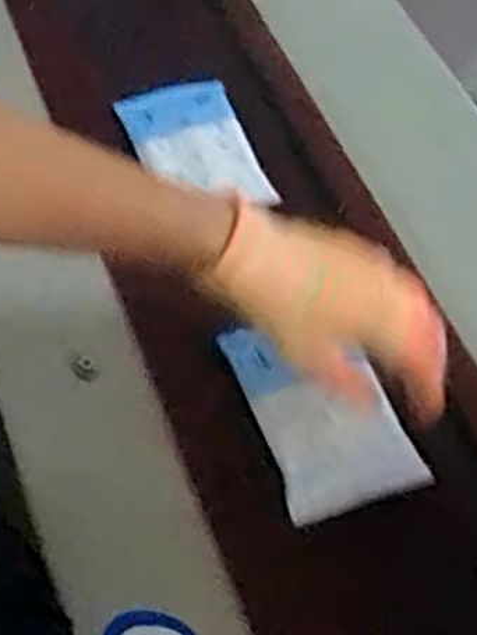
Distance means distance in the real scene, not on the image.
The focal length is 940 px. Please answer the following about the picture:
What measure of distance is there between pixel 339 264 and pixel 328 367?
0.179 ft

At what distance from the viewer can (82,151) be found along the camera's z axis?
1.514 feet

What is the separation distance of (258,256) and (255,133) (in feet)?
0.884

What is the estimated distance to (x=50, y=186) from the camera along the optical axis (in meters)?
0.457

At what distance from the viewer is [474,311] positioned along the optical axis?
0.696m

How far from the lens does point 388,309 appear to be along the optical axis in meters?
0.501

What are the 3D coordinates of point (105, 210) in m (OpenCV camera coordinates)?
(-0.066, -0.053, 0.460)

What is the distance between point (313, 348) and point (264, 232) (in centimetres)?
6.5

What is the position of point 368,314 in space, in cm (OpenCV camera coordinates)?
(6.8, -0.2, 49.8)

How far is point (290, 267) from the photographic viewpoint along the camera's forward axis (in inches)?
18.96

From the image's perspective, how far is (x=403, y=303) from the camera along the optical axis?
1.667ft

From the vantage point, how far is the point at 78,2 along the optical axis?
0.790m

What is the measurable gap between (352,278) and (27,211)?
0.563ft

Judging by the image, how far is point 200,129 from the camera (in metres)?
0.703

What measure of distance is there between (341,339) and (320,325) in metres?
0.015

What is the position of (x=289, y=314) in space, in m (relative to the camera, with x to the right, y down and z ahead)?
(0.026, -0.002, 0.481)

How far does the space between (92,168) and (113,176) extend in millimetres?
11

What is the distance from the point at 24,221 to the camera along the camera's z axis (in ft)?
1.522
